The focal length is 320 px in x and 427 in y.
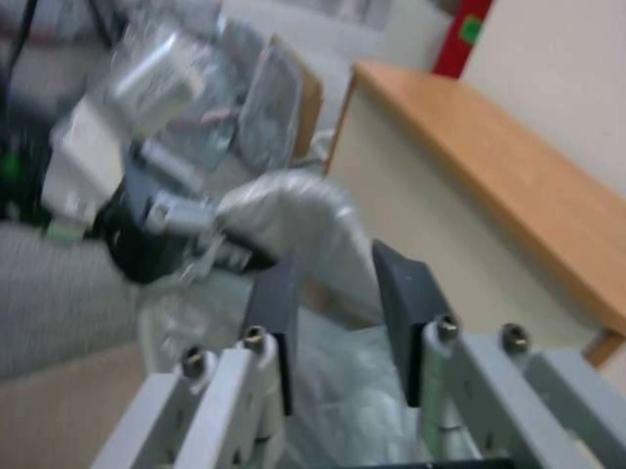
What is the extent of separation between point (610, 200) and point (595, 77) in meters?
0.187

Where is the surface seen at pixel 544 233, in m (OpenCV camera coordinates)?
(0.220, -0.002, 0.303)

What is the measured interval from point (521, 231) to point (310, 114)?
892mm

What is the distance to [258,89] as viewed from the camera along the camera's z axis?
38.24 inches

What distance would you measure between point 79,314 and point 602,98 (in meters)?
0.957

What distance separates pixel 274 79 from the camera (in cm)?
103.6

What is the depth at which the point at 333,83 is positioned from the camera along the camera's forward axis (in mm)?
1592

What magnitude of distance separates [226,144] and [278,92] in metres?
0.221

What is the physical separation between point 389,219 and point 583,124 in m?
0.388

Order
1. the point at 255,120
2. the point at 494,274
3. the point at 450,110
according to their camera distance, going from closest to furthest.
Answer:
the point at 494,274, the point at 450,110, the point at 255,120

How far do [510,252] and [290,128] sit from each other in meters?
0.779

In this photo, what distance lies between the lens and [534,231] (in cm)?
29.9

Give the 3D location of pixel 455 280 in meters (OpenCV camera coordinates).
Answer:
(0.172, 0.040, 0.390)

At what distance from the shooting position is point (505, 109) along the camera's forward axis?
0.641 metres

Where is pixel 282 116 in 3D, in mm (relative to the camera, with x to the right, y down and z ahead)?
(-105, -298, 1049)

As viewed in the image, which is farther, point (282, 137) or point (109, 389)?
point (282, 137)

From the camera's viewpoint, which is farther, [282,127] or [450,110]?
[282,127]

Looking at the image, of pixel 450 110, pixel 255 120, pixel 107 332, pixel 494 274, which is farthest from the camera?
pixel 255 120

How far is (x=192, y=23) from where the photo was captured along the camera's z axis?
117.4cm

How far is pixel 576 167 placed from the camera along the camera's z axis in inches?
20.13

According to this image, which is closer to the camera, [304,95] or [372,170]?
[372,170]

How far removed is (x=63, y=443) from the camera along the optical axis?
17.92 inches

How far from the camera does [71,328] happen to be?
1.849ft
